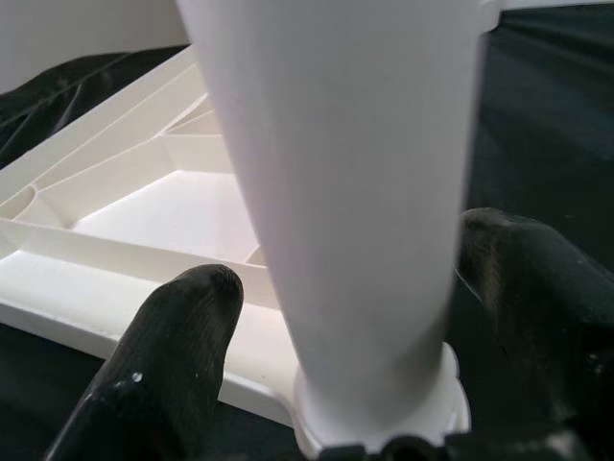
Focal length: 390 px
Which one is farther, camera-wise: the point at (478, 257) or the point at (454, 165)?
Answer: the point at (478, 257)
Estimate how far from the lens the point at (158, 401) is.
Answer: 2.4in
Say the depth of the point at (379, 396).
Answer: 3.2in
